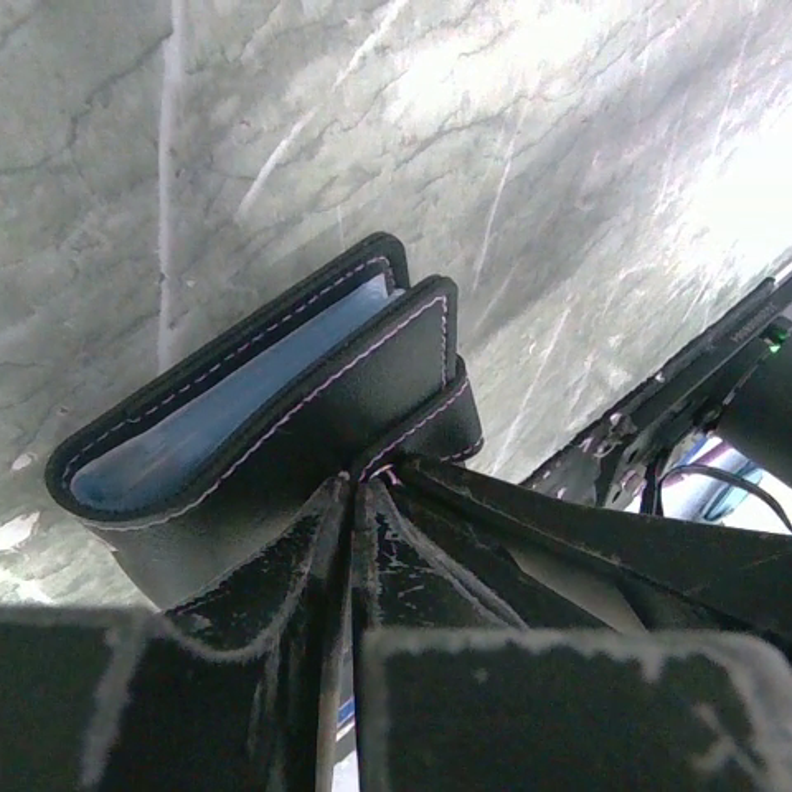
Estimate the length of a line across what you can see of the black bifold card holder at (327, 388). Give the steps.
Actual size ≈ 7.1 cm
Opposite edges: (114, 549), (456, 322)
Size in pixels = sqrt((456 - 114)^2 + (549 - 322)^2) = 410 px
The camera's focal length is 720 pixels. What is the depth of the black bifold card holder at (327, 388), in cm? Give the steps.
Distance = focal length * actual size / size in pixels = 720 * 7.1 / 410 = 12.5 cm
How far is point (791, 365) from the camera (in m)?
0.325
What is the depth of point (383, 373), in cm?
12.8
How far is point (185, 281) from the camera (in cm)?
10.9
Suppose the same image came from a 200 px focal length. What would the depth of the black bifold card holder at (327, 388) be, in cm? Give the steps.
Distance = focal length * actual size / size in pixels = 200 * 7.1 / 410 = 3.5 cm
